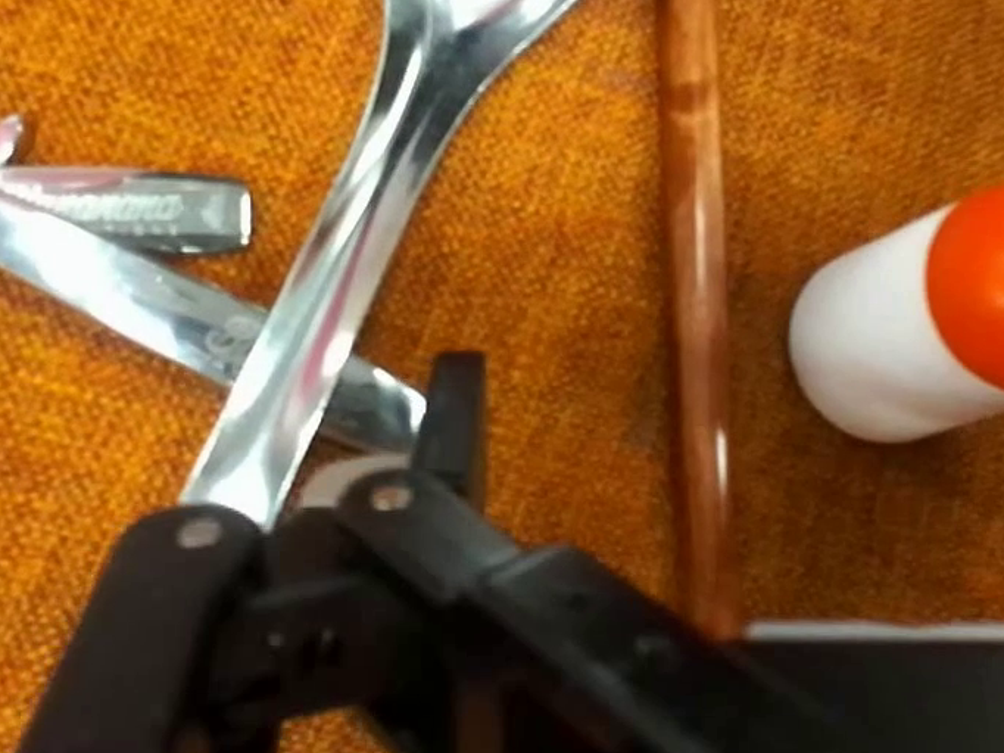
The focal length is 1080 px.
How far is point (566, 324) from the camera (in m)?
0.19
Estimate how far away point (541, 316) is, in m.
0.19
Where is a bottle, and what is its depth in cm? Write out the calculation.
Pixel: (962, 320)
Edges: (934, 211), (997, 414)
Span in the image = √((997 - 934)² + (414 - 211)²) = 213 px
Real span ≈ 2.9 cm
Distance from the camera = focal length × real span / span in the image = 1080 × 2.9 / 213 = 14.7 cm
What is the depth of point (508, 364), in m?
0.19
